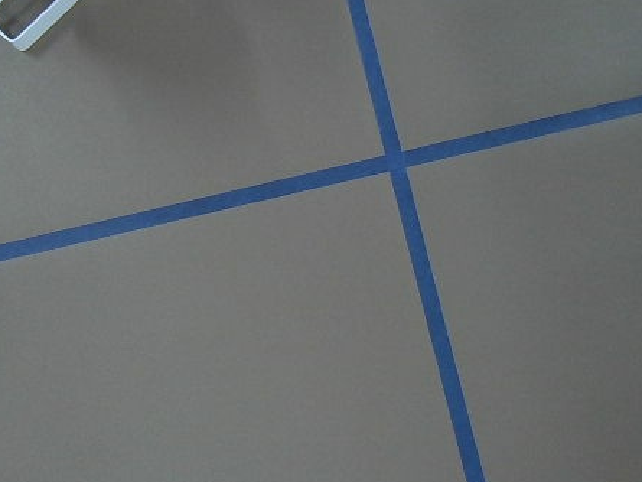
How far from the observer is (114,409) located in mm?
384

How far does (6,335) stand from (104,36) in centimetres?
18.8

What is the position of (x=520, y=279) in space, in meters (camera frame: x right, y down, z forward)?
(0.114, 0.022, 0.386)

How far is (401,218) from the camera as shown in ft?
1.282

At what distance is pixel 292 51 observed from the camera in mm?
402

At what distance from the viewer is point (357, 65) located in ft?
1.313

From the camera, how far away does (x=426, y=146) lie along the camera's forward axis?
0.395 m

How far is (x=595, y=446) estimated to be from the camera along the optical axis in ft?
1.234

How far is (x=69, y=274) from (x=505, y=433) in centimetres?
26.6

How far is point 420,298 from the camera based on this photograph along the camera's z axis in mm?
386

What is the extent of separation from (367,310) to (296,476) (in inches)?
3.99

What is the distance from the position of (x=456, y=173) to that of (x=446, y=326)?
0.291 feet

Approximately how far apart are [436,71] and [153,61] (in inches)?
6.67

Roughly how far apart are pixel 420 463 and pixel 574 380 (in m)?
0.099

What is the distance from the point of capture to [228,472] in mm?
379

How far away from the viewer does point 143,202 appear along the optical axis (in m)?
0.395

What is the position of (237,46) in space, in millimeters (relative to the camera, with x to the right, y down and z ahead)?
(-50, -117, 403)

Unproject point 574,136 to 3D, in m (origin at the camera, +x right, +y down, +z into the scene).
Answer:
(0.147, -0.061, 0.393)
